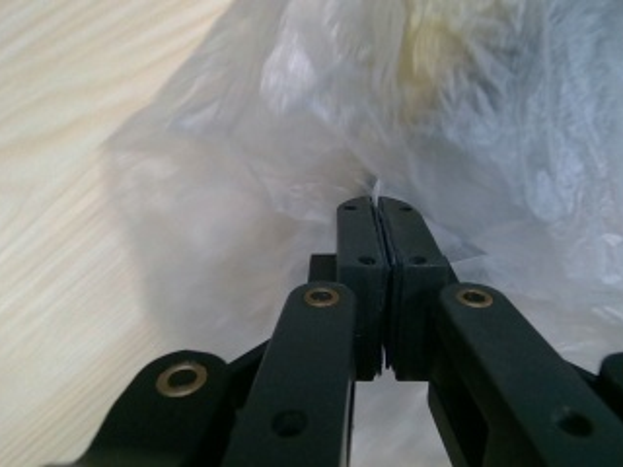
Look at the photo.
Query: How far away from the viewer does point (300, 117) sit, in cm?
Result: ~18 cm
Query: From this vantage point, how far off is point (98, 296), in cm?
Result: ~16 cm
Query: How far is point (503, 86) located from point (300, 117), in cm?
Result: ~9 cm
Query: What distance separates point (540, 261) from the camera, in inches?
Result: ~6 in
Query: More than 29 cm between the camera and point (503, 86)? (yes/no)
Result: no
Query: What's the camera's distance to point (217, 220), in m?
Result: ~0.17 m
